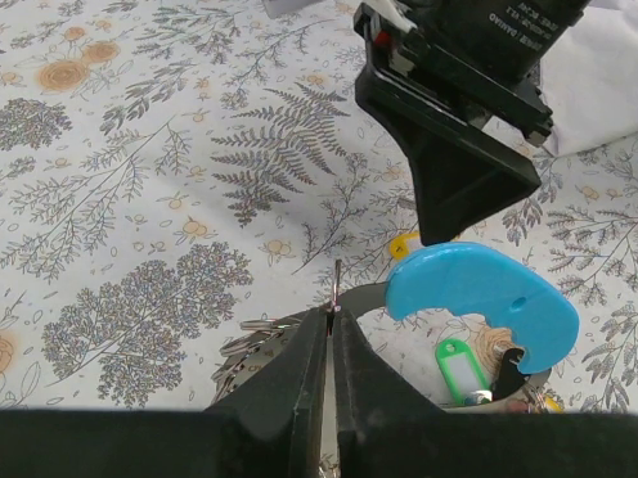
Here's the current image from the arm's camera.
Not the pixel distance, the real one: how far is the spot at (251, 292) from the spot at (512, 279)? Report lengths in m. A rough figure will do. Looks like 0.19 meters.
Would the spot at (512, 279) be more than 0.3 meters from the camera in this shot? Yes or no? no
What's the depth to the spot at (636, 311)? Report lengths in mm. Roughly 323 millimeters from the viewpoint.
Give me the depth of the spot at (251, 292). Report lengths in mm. That's 321 millimeters.
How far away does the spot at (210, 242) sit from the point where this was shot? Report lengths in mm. The depth is 342 millimeters.
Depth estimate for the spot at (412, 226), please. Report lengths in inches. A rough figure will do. Roughly 14 inches from the viewpoint.
